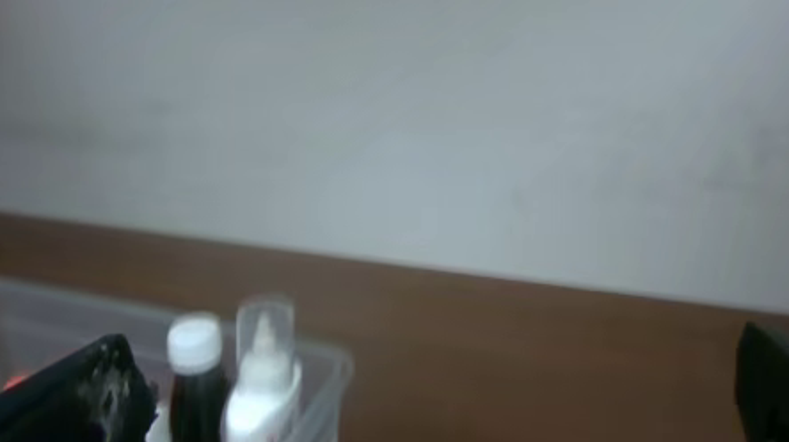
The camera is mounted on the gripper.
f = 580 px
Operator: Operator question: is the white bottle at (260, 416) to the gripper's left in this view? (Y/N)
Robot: Y
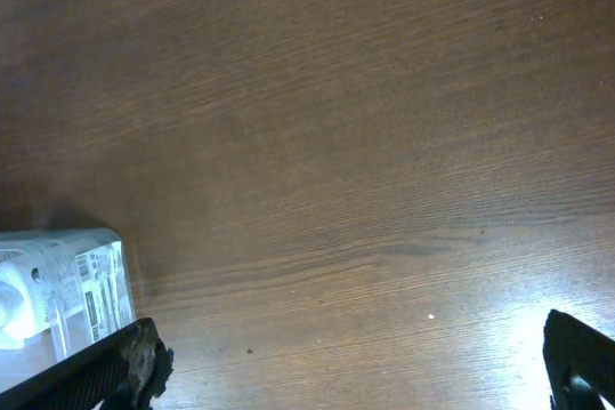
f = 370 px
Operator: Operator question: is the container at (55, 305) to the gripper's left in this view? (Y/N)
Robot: Y
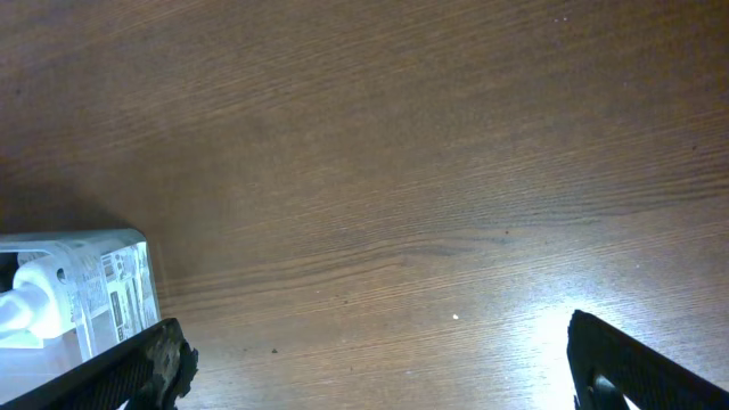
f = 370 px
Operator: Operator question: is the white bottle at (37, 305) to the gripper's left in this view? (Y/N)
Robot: Y
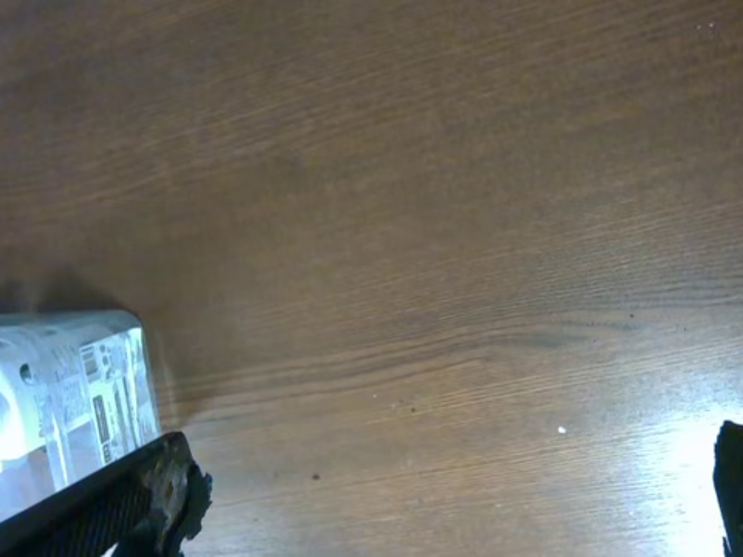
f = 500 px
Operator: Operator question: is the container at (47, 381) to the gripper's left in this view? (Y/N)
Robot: Y
